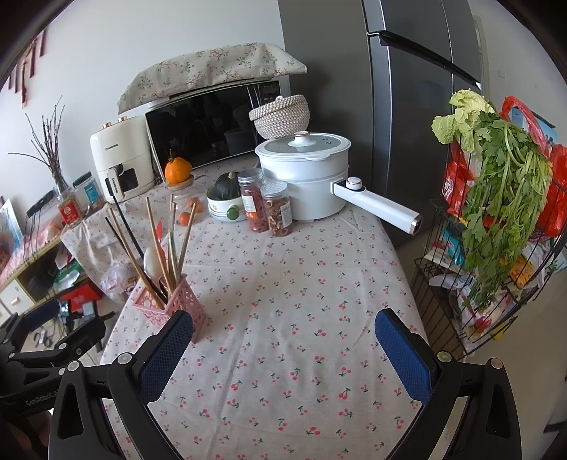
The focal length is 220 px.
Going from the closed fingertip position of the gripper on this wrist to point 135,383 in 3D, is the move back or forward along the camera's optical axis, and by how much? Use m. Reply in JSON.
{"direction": "back", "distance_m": 0.075}

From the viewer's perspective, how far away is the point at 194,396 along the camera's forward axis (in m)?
0.246

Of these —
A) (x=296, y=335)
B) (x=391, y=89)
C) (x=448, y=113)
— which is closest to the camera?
(x=296, y=335)

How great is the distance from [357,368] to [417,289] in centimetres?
38.0

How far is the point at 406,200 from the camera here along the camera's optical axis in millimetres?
685

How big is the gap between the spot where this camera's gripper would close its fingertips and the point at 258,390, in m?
0.205

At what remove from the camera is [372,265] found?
406 mm

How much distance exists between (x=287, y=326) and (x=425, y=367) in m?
0.290

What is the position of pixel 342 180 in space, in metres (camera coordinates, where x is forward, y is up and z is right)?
(0.466, 0.156, 0.129)

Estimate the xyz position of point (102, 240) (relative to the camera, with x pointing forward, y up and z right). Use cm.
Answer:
(60.9, 3.3, -68.6)

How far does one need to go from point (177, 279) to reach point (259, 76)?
627 mm

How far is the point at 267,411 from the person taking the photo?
0.228 meters

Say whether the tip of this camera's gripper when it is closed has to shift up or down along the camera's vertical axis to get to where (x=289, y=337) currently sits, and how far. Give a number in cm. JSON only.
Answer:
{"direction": "down", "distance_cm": 10.0}

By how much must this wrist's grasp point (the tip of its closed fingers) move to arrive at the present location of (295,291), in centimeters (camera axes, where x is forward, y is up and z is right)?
(25.9, -3.9, 1.6)

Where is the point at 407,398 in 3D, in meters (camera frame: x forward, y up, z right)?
(0.203, -0.197, 0.160)

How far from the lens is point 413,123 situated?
0.502 meters

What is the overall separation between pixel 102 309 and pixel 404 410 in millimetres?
1182

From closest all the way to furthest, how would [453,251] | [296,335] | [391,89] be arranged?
[296,335], [453,251], [391,89]

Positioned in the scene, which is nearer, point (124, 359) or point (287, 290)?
point (124, 359)

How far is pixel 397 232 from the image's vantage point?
2.595 ft

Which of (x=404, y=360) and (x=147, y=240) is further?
(x=147, y=240)

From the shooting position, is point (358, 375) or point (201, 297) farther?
point (201, 297)

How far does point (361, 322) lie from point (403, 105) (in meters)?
0.580

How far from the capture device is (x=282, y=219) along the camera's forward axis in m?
0.480

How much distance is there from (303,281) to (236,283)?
0.130 m

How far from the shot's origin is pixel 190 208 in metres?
0.617

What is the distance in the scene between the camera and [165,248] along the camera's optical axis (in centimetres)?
52.2
